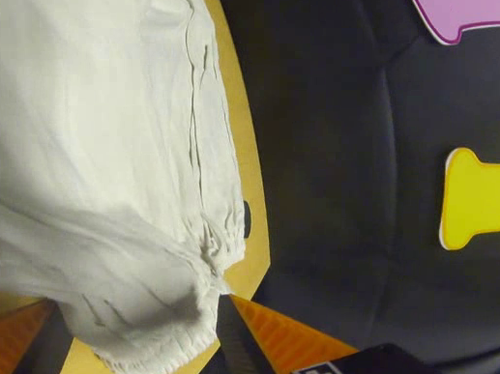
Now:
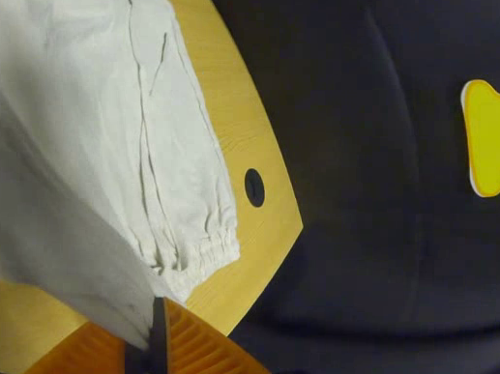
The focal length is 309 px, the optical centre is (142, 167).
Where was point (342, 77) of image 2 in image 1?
[338, 130]
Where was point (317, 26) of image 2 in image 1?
[328, 82]
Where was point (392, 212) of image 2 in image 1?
[358, 252]
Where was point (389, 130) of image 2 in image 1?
[369, 180]
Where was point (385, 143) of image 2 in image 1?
[363, 191]
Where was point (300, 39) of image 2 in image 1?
[310, 90]
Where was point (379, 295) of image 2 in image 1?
[333, 329]
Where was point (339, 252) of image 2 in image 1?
[303, 286]
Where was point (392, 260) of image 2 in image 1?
[351, 297]
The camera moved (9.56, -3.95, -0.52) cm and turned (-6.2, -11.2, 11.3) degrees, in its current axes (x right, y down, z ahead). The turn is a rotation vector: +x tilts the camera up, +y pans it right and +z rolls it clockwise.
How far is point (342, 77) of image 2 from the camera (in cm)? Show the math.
Same point in image 1: (338, 130)
Lens distortion: too large to triangulate
Depth ≈ 37.4 cm
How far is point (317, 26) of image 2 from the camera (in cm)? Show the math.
Same point in image 1: (328, 82)
Lens distortion: too large to triangulate
Depth ≈ 36.2 cm
